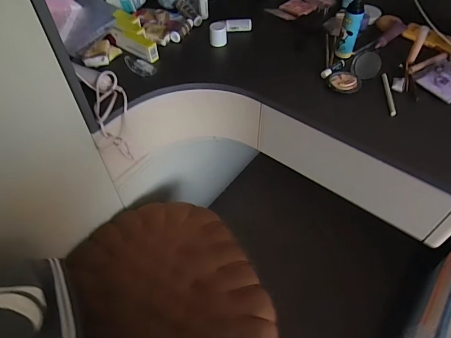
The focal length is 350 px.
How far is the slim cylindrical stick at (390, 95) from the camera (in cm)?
74.0
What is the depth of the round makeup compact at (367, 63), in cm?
76.0
